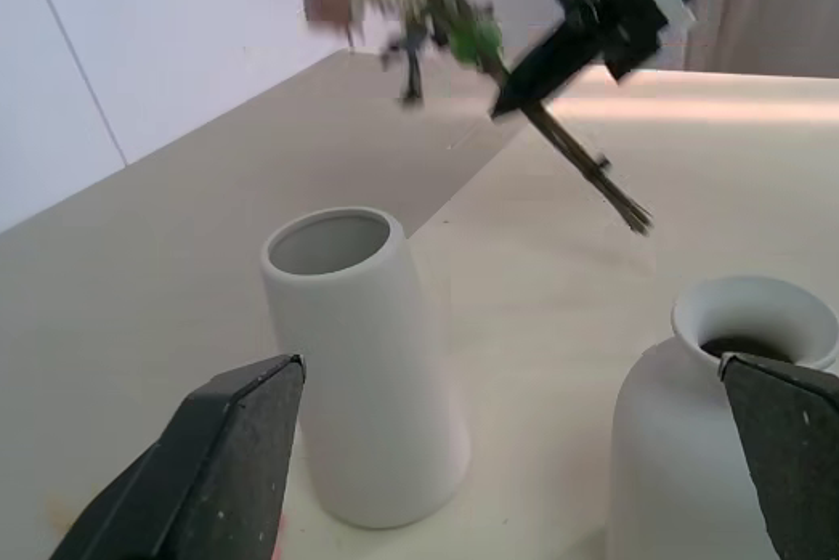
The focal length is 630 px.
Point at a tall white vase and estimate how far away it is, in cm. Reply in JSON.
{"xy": [380, 417], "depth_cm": 26.0}
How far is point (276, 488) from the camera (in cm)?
8.8
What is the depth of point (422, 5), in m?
0.306
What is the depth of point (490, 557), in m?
0.280
